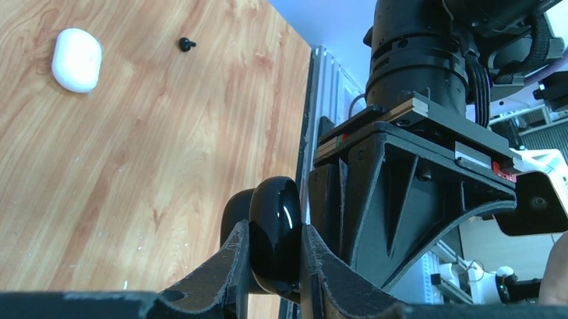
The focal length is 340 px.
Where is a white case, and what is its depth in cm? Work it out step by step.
Location: (77, 59)
Edge pixels: (71, 91), (82, 29)
Span in pixels = sqrt((82 - 71)^2 + (91 - 29)^2) = 63 px
Real span ≈ 6.3 cm
Depth = focal length * real span / span in pixels = 340 * 6.3 / 63 = 34.0 cm
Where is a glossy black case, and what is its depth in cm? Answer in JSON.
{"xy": [276, 222], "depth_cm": 13.9}
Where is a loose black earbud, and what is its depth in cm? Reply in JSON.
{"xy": [187, 43], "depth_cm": 45.5}
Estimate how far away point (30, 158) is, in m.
0.290
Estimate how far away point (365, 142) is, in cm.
15.4
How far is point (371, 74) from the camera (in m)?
0.209
